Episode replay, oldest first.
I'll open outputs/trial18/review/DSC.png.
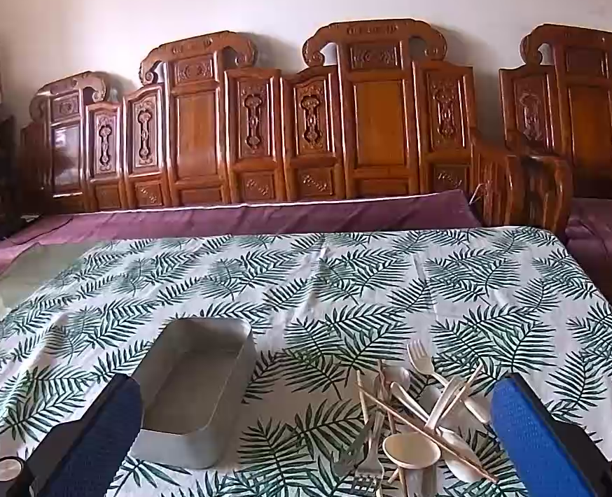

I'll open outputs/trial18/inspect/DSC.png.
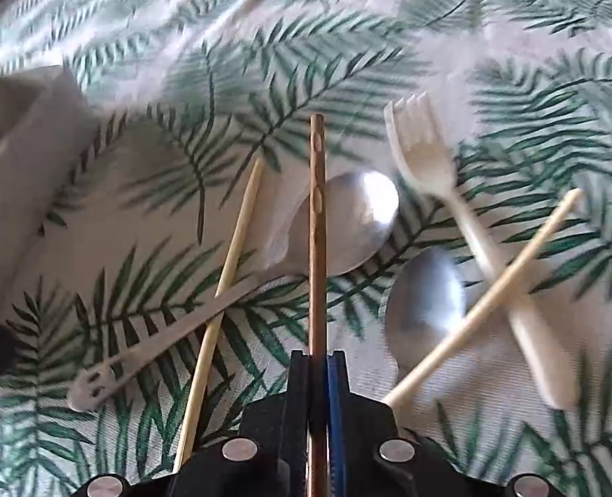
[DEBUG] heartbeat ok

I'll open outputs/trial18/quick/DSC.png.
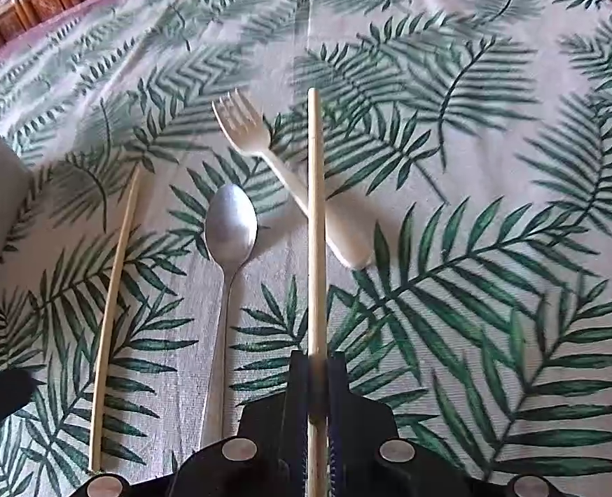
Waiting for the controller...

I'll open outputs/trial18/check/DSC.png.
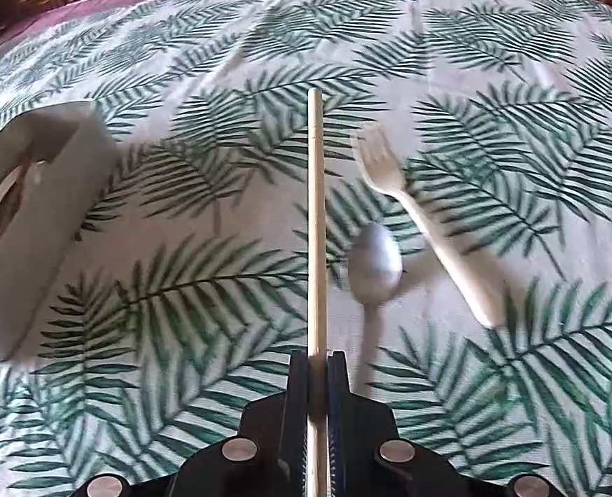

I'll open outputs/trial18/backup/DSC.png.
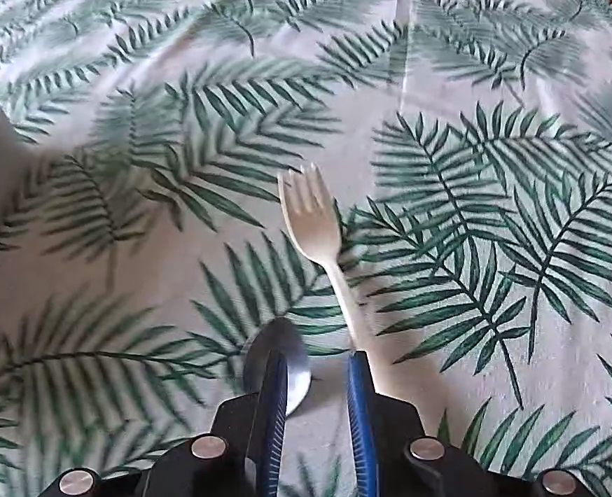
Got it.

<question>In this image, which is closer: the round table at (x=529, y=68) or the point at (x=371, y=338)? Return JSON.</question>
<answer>{"result": "point at (x=371, y=338)"}</answer>
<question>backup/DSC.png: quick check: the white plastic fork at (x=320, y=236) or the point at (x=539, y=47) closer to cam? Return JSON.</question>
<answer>{"result": "white plastic fork at (x=320, y=236)"}</answer>
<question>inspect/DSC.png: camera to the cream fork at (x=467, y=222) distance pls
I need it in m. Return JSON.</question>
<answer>{"result_m": 0.17}</answer>
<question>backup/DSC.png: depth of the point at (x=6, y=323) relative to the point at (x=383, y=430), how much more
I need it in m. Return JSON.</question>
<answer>{"result_m": 0.11}</answer>
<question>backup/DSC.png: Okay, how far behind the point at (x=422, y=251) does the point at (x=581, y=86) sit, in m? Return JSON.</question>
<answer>{"result_m": 0.08}</answer>
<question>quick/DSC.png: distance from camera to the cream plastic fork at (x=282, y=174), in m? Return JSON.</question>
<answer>{"result_m": 0.24}</answer>
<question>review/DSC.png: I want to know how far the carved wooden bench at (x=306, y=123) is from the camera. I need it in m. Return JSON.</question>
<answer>{"result_m": 1.55}</answer>
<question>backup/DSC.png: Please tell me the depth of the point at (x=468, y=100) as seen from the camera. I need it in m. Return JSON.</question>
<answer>{"result_m": 0.28}</answer>
